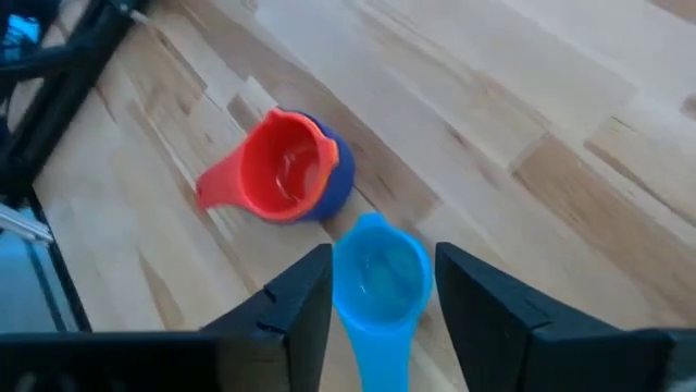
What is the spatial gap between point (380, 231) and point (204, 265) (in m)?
0.21

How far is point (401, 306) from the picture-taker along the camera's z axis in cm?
24.8

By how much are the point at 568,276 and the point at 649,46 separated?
0.497 ft

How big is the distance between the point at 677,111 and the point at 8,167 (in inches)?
29.39

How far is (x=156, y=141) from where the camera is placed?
0.41 metres

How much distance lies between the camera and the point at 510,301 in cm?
6.9

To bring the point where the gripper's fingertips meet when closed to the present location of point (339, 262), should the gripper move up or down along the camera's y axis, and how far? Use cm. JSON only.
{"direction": "down", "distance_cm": 2.8}

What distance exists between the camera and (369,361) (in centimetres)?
23.6

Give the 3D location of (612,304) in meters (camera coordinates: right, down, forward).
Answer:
(0.158, 0.066, 0.214)

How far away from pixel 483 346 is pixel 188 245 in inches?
14.14

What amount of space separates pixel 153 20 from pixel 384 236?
0.42 metres

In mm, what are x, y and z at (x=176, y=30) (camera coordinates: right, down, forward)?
(-212, -199, 418)

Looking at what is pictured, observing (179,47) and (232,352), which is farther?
(179,47)

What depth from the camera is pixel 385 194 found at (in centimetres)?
28.4

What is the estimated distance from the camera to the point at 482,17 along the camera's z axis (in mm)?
265

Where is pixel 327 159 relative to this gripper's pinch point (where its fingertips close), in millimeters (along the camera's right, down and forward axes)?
(-29, -44, 132)

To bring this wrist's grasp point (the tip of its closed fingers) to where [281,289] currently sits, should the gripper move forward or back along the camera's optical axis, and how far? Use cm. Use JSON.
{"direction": "back", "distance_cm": 3.6}

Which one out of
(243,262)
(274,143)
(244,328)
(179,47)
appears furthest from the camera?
(179,47)

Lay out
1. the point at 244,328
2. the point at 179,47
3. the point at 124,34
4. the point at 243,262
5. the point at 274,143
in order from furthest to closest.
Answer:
the point at 124,34 → the point at 179,47 → the point at 243,262 → the point at 274,143 → the point at 244,328

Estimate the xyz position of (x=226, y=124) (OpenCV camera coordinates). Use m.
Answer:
(-0.132, -0.075, 0.366)

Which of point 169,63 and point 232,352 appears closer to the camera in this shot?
point 232,352

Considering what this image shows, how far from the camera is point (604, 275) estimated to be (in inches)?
8.54

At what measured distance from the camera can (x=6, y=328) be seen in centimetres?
50.3

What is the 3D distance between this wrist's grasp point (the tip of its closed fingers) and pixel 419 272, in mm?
130

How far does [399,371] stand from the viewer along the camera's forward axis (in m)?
0.23

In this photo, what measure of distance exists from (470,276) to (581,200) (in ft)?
0.62

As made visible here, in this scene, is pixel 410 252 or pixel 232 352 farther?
pixel 410 252
